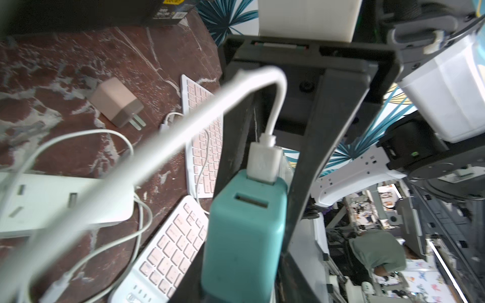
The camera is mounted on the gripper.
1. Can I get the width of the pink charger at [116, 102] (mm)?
around 44 millimetres
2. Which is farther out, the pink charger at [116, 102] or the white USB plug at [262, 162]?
the pink charger
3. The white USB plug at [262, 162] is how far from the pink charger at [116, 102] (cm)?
around 20.7 centimetres
